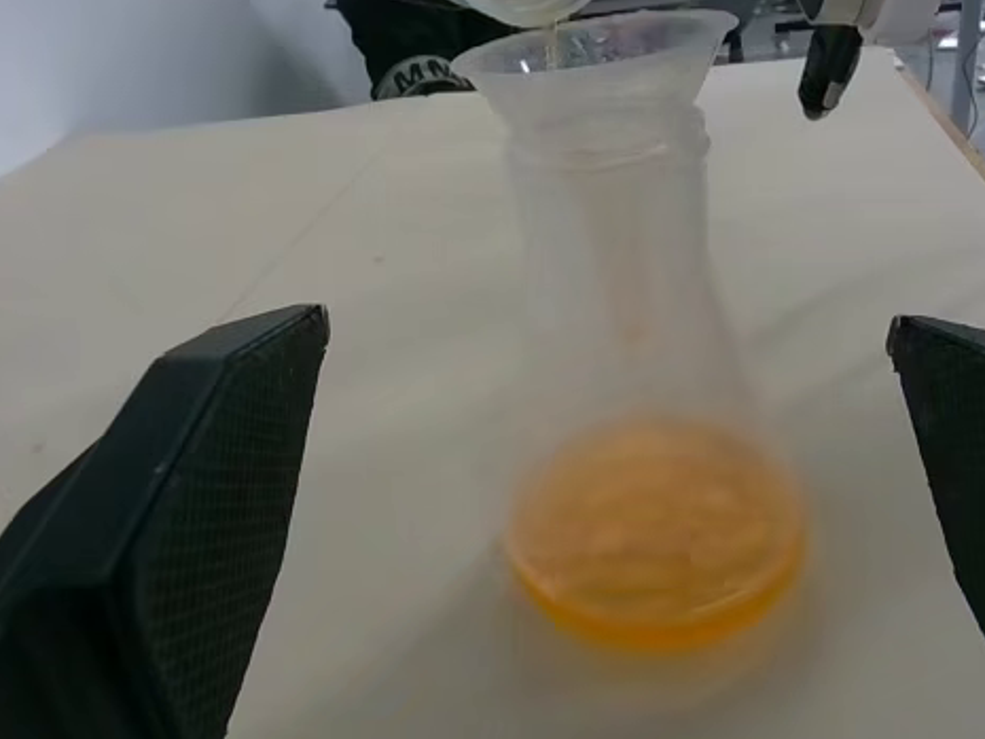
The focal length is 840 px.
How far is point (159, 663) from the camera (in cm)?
6.1
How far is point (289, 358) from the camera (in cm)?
8.9
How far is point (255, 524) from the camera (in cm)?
7.7
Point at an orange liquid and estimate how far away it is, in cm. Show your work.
Location: (655, 536)
Edges: (507, 536), (803, 536)
Size in the image = 803 - 507 = 296 px
Real size ~ 8.4 cm
Distance from the camera = focal length * real size / size in the image = 840 * 8.4 / 296 = 23.8 cm
